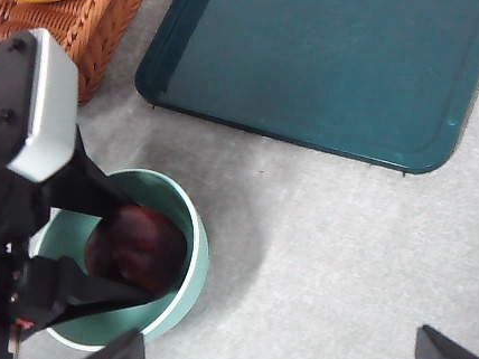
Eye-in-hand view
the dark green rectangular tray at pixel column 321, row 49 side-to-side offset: 3.3cm to the right
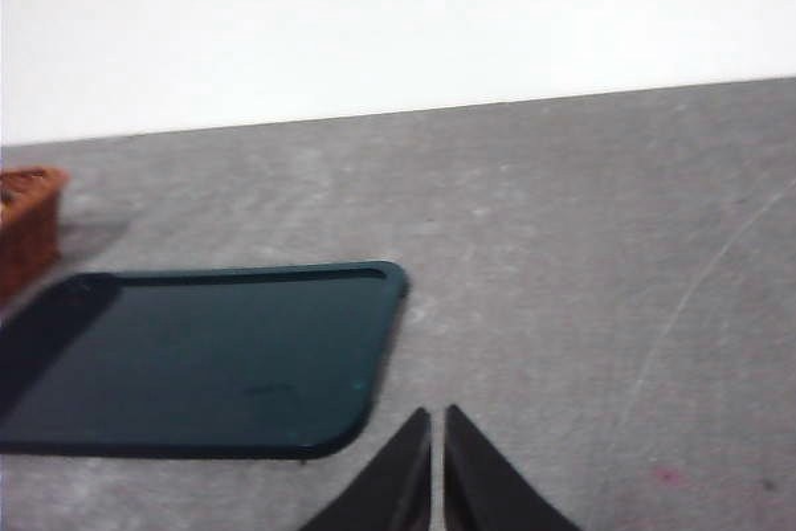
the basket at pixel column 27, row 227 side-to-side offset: 29.7cm to the left
